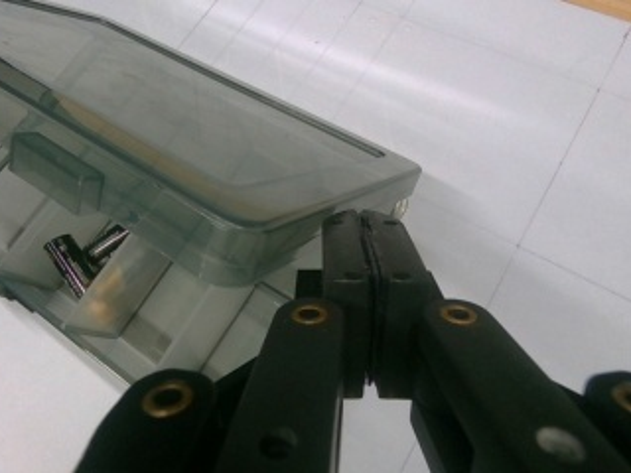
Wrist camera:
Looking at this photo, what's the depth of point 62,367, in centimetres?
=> 22.2 centimetres or so.
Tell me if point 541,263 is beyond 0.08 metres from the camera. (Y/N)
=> Y
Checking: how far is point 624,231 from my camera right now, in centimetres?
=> 20.4 centimetres or so.
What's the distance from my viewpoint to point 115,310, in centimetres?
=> I'd say 21.1 centimetres.
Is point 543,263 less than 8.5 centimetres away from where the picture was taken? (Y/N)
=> N
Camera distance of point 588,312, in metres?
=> 0.195 metres, roughly.
